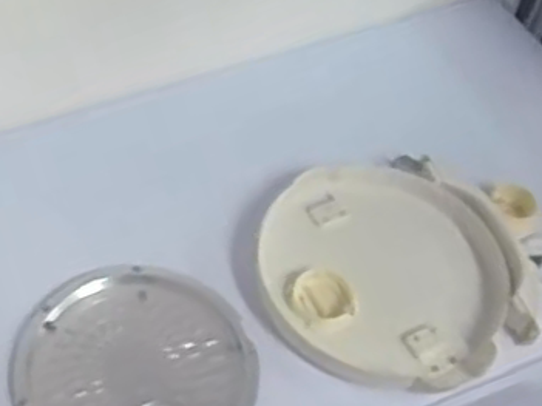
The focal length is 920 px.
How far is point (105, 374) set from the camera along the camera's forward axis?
2.383 feet

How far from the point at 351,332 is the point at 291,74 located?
0.532m

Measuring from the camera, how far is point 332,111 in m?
1.232

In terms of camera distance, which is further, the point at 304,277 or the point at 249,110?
the point at 249,110

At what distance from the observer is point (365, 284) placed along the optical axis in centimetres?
79.9

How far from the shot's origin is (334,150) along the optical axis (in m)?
1.260

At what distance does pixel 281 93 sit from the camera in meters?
1.239

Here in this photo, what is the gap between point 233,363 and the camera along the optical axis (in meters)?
0.734

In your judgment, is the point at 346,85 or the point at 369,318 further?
the point at 346,85

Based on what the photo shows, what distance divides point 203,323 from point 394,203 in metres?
0.212

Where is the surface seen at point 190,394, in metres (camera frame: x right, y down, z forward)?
(-0.063, 0.148, 0.717)

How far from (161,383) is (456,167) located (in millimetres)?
586

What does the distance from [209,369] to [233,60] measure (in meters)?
0.592

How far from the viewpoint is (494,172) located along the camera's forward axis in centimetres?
115.4

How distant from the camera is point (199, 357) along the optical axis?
29.21 inches

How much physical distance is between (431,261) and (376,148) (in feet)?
1.366

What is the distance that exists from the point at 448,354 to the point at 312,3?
1.792 ft

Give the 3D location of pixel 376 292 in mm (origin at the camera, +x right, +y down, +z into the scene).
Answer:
(88, 75, 797)

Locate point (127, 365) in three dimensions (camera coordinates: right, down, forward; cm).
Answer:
(-11.5, 13.0, 73.4)

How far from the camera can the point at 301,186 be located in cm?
83.7
